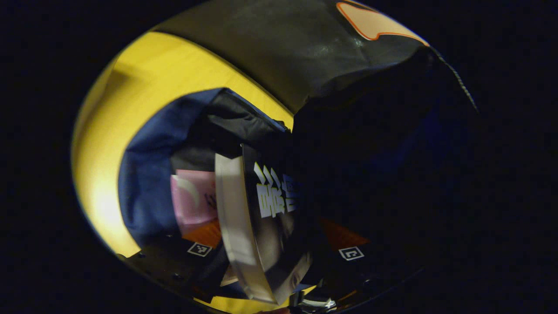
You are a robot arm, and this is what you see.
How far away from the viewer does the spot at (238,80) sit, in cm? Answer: Roughly 30.3 centimeters
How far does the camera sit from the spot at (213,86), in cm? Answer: Roughly 23.4 centimeters
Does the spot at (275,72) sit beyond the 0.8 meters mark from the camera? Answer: Nope
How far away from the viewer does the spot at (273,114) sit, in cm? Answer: Roughly 40.7 centimeters
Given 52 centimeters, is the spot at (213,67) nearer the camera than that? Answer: Yep
